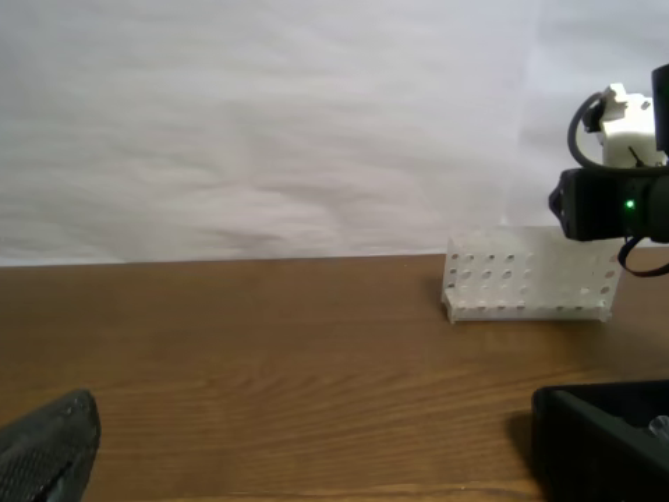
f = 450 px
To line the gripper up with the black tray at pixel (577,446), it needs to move 47 mm right.
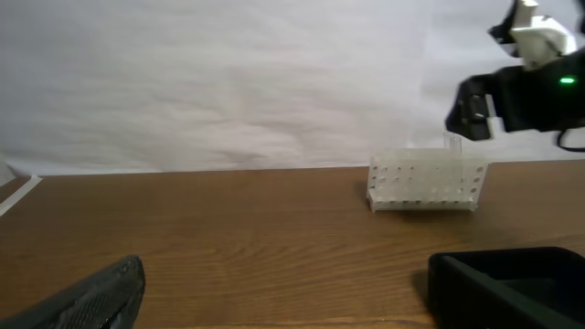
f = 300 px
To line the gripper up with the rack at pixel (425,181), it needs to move 205 mm right.
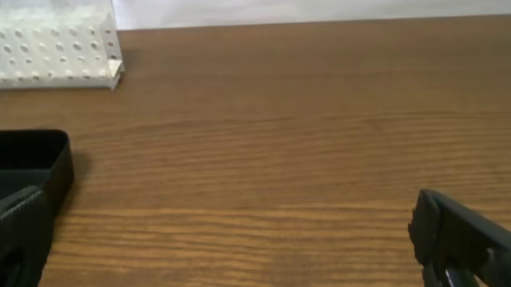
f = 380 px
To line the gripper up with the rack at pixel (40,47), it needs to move 238 mm left.
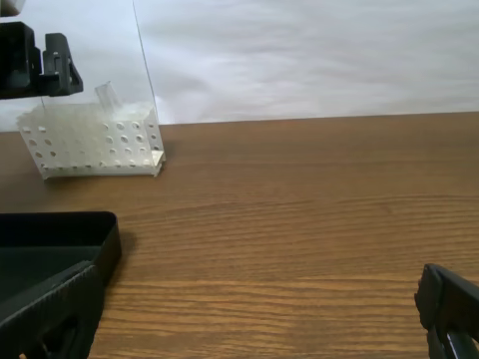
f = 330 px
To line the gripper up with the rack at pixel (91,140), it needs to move 240 mm left.
